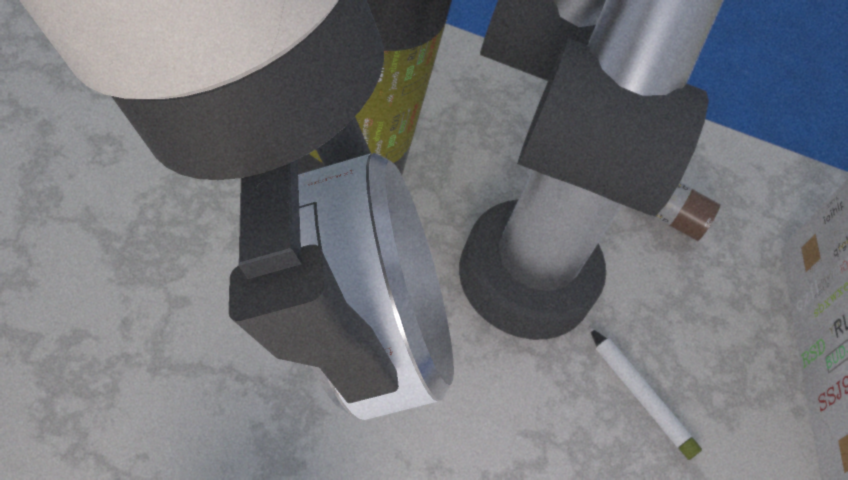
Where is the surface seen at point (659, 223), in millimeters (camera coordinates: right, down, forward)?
(183, -13, 695)

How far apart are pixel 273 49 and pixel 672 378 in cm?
49.7

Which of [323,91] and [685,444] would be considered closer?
[323,91]

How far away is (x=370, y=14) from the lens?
22.1 cm

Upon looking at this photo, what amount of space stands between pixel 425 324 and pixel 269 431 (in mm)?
296

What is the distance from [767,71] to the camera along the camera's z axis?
185.0cm

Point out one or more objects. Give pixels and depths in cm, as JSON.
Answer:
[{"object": "can", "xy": [381, 275], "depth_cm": 25.8}]

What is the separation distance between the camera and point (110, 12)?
0.564ft

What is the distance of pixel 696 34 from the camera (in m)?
0.467

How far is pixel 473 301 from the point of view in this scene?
24.03 inches

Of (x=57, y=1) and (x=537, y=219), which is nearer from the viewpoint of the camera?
(x=57, y=1)

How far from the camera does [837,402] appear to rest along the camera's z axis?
0.594 metres

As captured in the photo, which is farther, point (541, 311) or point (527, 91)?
point (527, 91)

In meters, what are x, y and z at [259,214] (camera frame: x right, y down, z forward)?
(-0.038, -0.006, 0.205)

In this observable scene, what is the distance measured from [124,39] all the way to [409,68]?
0.374 metres

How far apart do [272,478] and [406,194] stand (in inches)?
10.87

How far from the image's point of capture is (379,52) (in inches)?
8.76

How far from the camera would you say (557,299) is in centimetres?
59.4
